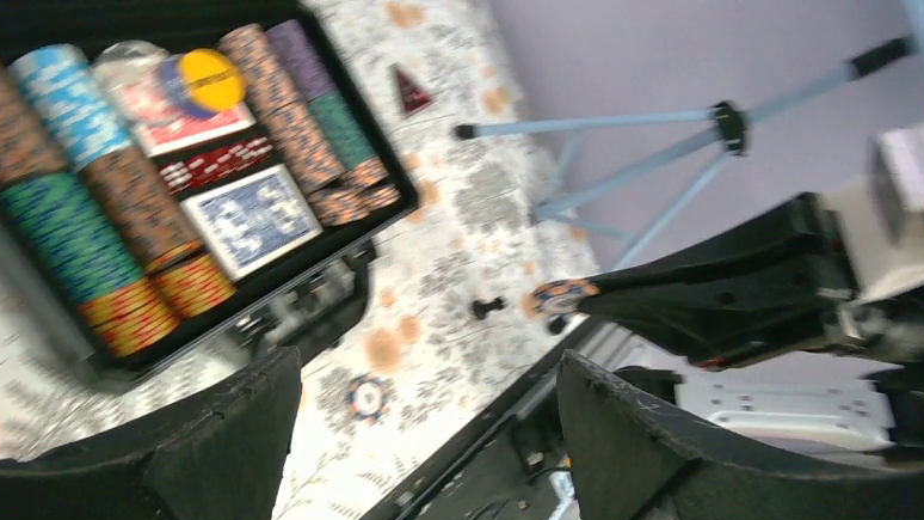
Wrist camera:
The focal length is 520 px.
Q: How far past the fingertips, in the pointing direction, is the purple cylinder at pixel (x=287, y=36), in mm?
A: 366
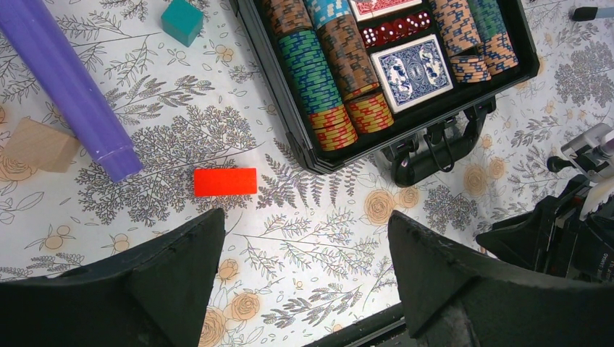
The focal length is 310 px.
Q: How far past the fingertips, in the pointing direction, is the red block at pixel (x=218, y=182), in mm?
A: 91
